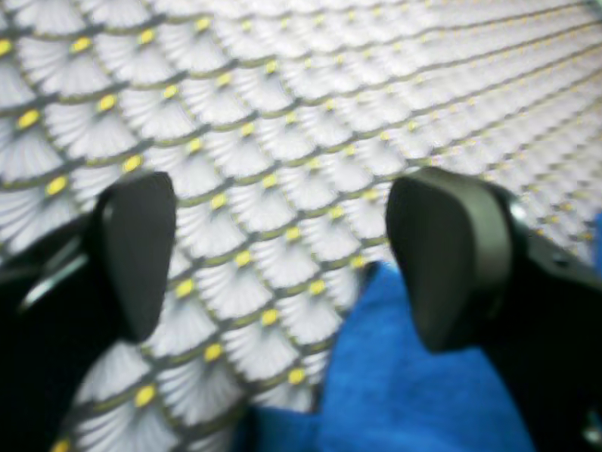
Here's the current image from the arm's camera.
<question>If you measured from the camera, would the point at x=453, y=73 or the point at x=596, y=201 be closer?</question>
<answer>The point at x=453, y=73, it seems.</answer>
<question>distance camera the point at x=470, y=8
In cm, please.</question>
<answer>Its depth is about 34.6 centimeters.</answer>
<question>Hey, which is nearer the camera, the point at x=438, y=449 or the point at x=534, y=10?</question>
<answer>The point at x=438, y=449, by the look of it.</answer>
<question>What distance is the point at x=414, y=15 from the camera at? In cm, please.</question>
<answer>I'd estimate 29.8 centimeters.</answer>
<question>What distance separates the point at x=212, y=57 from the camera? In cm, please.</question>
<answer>It's about 19.8 centimeters away.</answer>
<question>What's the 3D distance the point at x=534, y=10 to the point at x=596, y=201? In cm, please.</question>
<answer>About 20.5 centimeters, straight-line.</answer>
